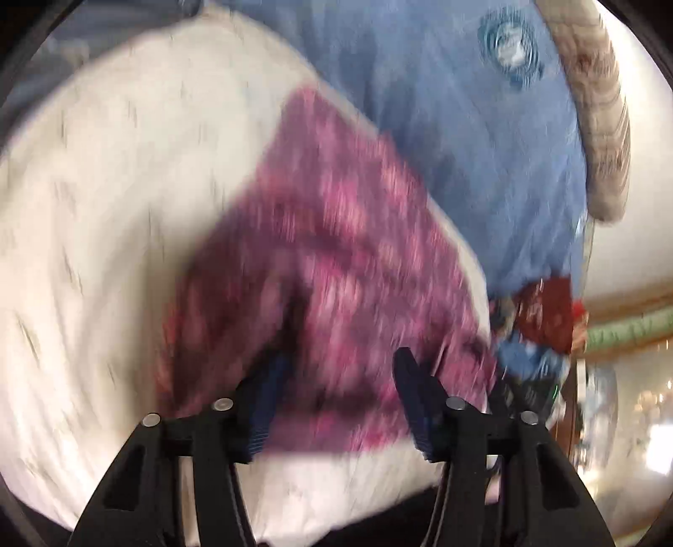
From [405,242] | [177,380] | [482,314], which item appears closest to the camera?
[177,380]

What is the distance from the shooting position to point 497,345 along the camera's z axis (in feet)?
2.381

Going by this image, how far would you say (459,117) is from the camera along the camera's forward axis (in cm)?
28.6

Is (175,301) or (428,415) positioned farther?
(175,301)

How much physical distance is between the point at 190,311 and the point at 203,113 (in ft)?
0.444

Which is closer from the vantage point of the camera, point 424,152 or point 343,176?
point 343,176

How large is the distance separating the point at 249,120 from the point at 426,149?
0.884 ft

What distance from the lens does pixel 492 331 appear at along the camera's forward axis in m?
0.735

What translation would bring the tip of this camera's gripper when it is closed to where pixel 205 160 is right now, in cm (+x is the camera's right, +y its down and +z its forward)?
(-8.1, -11.1, 0.2)

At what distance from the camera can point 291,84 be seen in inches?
8.25

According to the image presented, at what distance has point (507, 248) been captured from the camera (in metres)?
0.494

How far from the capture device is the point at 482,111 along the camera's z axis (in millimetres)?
275

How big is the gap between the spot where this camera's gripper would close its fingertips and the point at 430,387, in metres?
0.057

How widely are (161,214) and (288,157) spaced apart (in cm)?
10.7

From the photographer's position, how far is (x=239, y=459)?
6.1 centimetres

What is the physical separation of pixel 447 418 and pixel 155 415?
9.8 cm

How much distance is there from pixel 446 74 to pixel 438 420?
378 mm

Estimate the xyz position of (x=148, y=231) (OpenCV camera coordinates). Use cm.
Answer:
(-9.6, -2.7, 10.5)

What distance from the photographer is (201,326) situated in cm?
11.4

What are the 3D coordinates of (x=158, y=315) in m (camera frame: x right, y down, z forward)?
(-0.086, 0.015, 0.103)

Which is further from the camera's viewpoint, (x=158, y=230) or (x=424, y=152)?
(x=424, y=152)

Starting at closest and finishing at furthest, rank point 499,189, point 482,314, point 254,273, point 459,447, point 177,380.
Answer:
1. point 459,447
2. point 177,380
3. point 254,273
4. point 499,189
5. point 482,314

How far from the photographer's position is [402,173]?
332 mm

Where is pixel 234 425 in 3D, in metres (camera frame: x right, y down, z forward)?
(-0.033, 0.045, 0.069)

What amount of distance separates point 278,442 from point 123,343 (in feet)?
0.330

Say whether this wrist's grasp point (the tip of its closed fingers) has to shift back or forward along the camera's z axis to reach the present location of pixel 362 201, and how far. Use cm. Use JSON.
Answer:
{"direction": "forward", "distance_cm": 11.1}

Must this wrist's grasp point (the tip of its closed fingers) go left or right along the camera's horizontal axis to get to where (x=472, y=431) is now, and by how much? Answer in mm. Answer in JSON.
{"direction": "right", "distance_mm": 40}
